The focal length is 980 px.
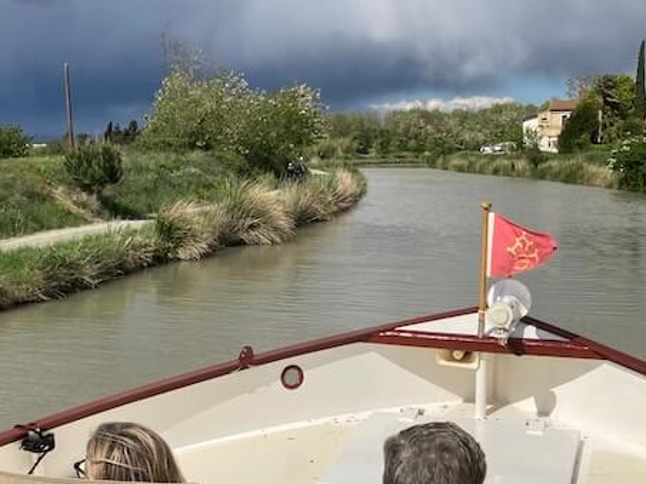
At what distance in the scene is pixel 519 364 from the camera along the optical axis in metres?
4.87

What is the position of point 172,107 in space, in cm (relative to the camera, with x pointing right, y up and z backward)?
(-544, 483, -3515)

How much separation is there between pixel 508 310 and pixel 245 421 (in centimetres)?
137

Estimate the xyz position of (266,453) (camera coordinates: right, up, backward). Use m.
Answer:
(-0.26, -0.98, -4.51)

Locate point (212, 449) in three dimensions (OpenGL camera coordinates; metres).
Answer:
(-0.52, -0.96, -4.51)

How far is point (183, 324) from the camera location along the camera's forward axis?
13290mm

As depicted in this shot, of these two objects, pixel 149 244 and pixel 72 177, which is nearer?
pixel 149 244

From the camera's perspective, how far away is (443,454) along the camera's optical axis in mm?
1942

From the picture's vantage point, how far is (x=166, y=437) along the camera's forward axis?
14.5 feet

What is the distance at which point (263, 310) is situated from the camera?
47.1 ft

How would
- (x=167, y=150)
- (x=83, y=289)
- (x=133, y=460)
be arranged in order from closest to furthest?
(x=133, y=460), (x=83, y=289), (x=167, y=150)

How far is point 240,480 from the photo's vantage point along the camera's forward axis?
419cm

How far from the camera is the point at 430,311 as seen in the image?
14601 millimetres

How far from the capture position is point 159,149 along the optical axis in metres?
33.8

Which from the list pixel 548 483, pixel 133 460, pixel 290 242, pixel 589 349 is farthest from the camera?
pixel 290 242

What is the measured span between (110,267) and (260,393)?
1244 cm

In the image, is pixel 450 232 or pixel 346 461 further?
pixel 450 232

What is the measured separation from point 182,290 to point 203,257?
3.87m

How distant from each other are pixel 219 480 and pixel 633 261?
17.3m

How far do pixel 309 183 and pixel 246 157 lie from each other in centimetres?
310

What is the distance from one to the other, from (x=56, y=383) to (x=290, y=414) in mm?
5916

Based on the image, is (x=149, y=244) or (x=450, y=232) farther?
(x=450, y=232)

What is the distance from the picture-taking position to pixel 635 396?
4.54 meters
